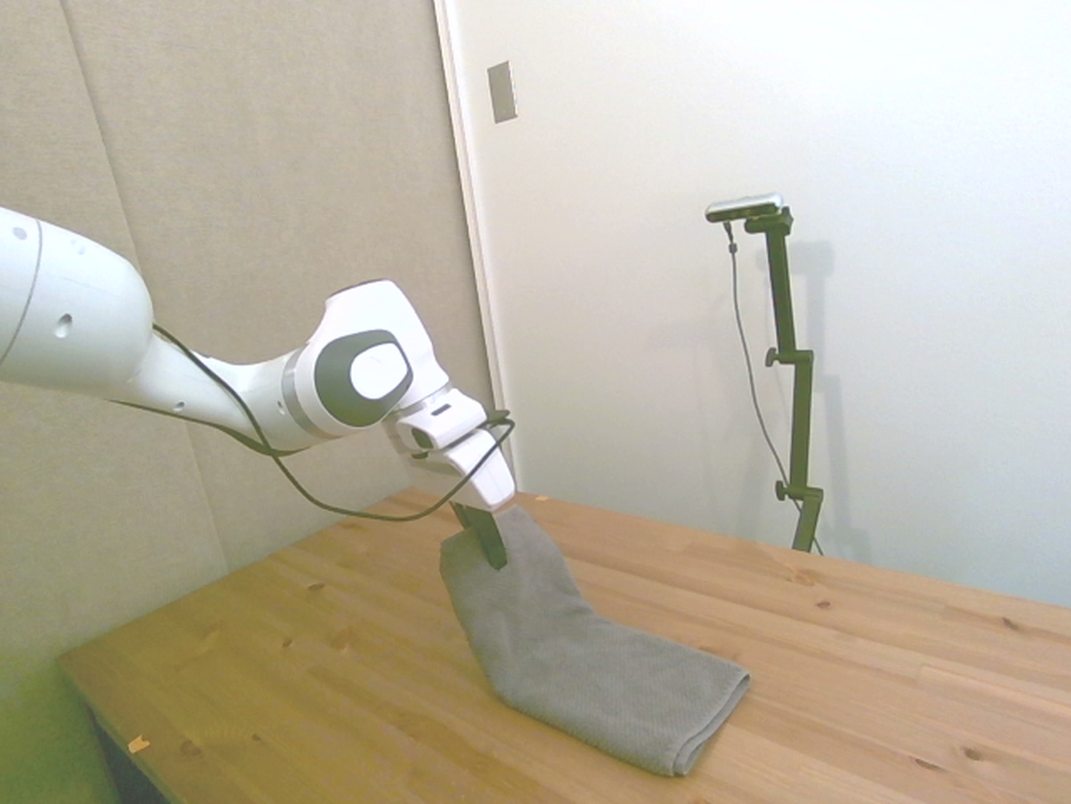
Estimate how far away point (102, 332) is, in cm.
43.8
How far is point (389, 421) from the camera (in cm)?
68.9
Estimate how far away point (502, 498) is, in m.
0.66
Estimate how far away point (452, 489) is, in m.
0.72
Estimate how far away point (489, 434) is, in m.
0.66
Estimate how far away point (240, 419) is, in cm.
63.7
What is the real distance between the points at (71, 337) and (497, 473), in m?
0.37
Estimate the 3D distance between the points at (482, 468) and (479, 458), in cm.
1.0
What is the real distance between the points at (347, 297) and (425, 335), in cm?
8.8
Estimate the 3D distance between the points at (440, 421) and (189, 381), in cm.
22.7
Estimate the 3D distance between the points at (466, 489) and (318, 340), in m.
0.21
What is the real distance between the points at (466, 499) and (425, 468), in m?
0.08
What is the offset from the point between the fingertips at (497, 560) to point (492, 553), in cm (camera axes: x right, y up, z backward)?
-0.5, 1.1, 1.5
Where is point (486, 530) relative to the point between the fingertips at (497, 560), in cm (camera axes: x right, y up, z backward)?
-1.2, 4.0, 2.6
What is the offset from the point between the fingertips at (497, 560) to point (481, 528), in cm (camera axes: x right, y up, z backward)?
-1.7, 4.3, 3.0
